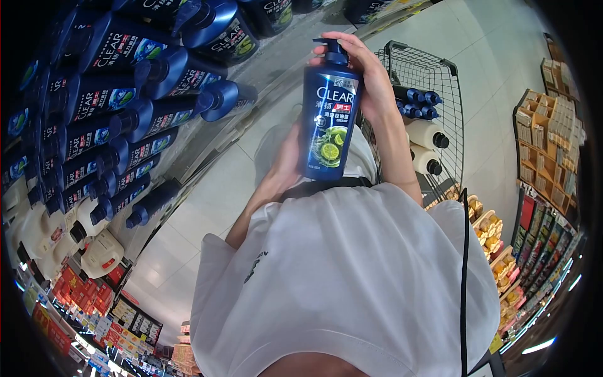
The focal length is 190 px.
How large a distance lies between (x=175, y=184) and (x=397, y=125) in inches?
25.77

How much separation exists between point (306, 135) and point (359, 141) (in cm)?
24.8

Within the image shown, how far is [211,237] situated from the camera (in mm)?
389

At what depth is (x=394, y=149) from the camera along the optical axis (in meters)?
0.279

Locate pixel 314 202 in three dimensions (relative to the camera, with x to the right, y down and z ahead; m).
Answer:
(0.027, 0.019, 0.300)

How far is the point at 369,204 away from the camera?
28.7 centimetres

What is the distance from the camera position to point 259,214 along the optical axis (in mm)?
339

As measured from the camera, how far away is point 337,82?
22.8cm

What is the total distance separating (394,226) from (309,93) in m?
0.221

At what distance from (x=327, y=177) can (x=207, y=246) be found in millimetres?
280

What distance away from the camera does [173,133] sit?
0.390 m

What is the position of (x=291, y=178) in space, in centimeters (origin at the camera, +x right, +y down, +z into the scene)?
(-1.1, -2.3, 35.9)

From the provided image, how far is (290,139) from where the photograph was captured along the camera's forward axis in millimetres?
311

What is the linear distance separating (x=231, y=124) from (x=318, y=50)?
344 mm

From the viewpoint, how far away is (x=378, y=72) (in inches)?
7.99

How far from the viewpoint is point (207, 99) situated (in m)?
0.256

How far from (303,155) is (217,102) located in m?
0.174

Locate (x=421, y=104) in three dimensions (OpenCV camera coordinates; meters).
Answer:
(0.542, -0.379, 0.658)
